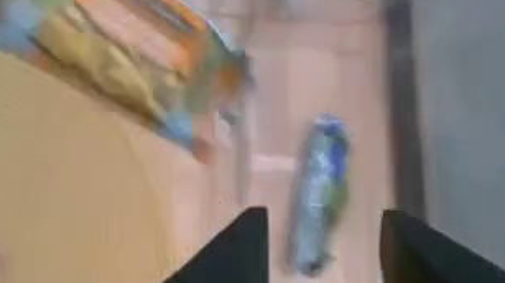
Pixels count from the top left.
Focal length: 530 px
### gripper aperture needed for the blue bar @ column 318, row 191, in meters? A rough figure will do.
~0.04 meters

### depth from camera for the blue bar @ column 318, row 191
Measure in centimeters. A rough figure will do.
~40 centimeters

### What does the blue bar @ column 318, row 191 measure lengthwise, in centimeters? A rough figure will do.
~13 centimeters

